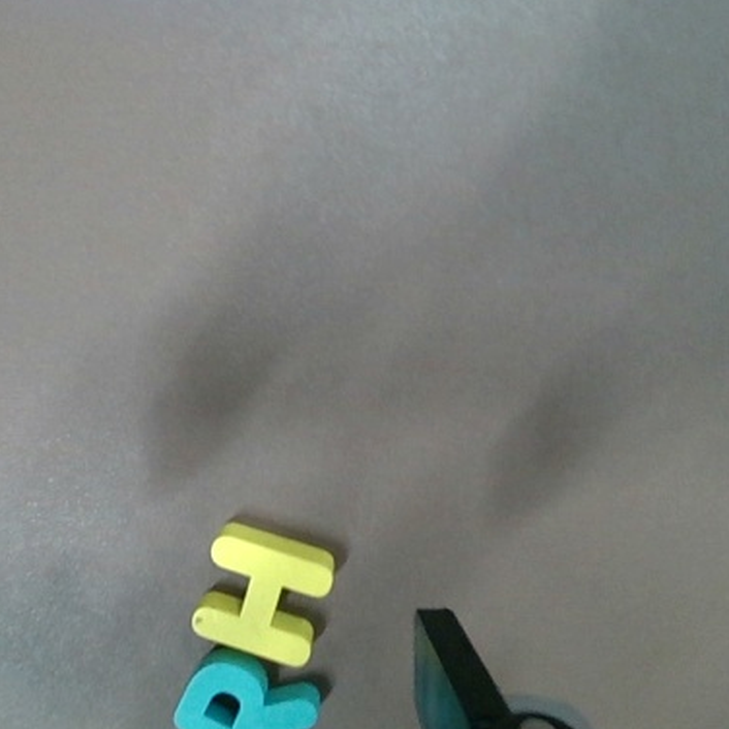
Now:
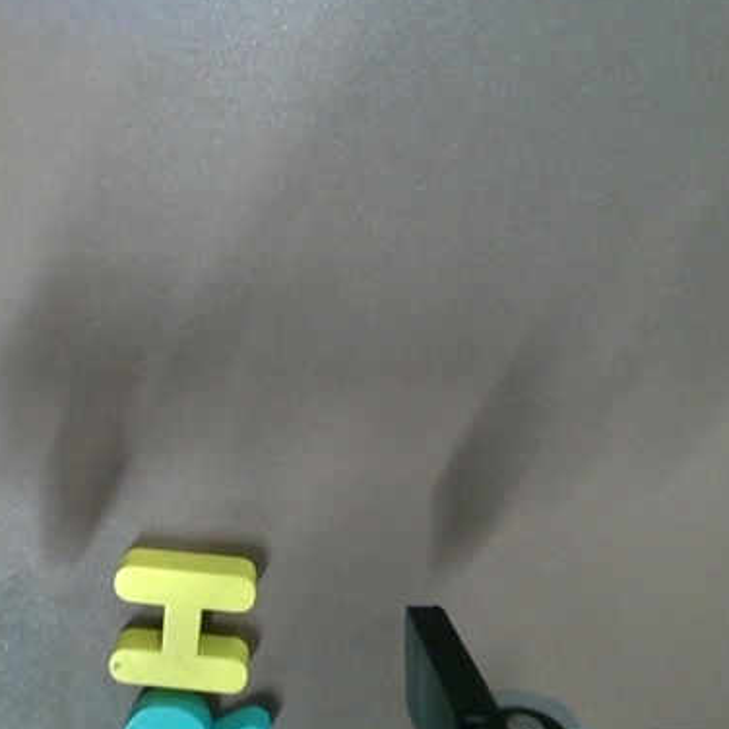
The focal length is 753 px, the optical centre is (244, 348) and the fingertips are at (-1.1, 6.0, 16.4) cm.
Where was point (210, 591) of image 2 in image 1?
[292, 572]
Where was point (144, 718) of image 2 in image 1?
[211, 671]
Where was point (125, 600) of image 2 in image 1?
[217, 564]
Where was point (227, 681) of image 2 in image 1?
[291, 655]
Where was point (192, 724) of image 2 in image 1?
[252, 685]
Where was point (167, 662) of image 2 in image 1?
[242, 626]
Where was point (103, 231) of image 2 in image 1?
[262, 246]
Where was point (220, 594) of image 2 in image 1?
[300, 576]
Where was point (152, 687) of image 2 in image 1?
[223, 645]
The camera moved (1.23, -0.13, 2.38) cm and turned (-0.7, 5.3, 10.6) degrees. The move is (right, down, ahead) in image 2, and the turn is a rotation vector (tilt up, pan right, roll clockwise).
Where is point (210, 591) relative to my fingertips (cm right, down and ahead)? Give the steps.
Same point in image 1: (292, 572)
Lens distortion: small
With the camera's turn undone = (292, 572) rotated by (0.7, -5.3, -10.6) degrees = (262, 555)
Shift in x = 262 - 210 = 52 px
Pixels from centre = 262 - 244 = 18 px
Depth = (focal length × move right - pixels from centre × move ahead) / shift = (753 × 1.23 - 18 × 2.38) / 52 = (926.19 - 42.84) / 52 = 883.35 / 52 = 17.0 cm
Right of the camera = (x - centre x) × depth / focal length = (210 - 244) × 17.0 / 753 = -0.8 cm
Down from the camera = (y - centre y) × depth / focal length = (591 - 348) × 17.0 / 753 = 5.5 cm
From the fingertips = (right, down, depth) - fingertips = (-0.8, 5.5, 17.0) - (-1.1, 6.0, 16.4) = (0.3, -0.5, 0.6) cm
Between the fingers? maybe
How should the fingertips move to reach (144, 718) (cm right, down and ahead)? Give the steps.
Same point in image 1: (211, 671)
Lens distortion: small
With the camera's turn undone = (211, 671) rotated by (0.7, -5.3, -10.6) degrees = (201, 669)
Shift in x = 201 - 144 = 57 px
Pixels from centre = 201 - 244 = -43 px
Depth = (focal length × move right - pixels from centre × move ahead) / shift = (753 × 1.23 - (-43) × 2.38) / 57 = (926.19 - (-102.34)) / 57 = 1028.53 / 57 = 18.0 cm
Right of the camera = (x - centre x) × depth / focal length = (144 - 244) × 18.0 / 753 = -2.4 cm
Down from the camera = (y - centre y) × depth / focal length = (718 - 348) × 18.0 / 753 = 8.8 cm
From the fingertips = (right, down, depth) - fingertips = (-2.4, 8.8, 18.0) - (-1.1, 6.0, 16.4) = (-1.3, 2.8, 1.6) cm
Between the fingers? no
